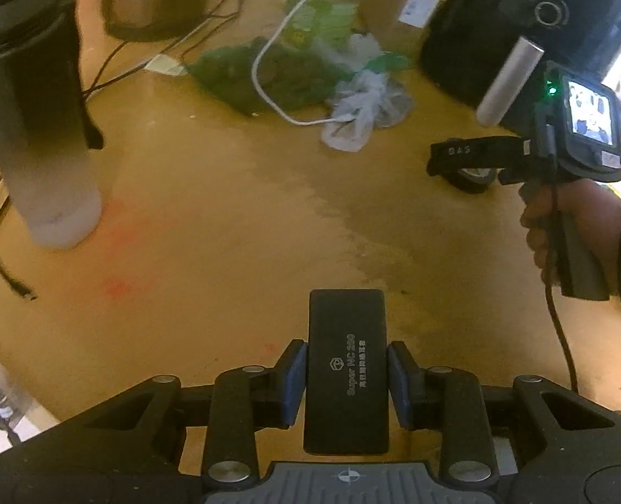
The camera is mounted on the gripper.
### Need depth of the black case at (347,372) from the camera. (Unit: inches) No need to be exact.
5 inches

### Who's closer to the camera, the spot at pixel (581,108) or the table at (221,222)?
The spot at pixel (581,108)

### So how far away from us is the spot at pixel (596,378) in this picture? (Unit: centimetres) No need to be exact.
33 centimetres

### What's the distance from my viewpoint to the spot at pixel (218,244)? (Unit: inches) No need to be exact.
13 inches

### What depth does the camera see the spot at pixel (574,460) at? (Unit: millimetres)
53 millimetres

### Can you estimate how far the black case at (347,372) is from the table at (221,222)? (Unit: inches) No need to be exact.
9 inches

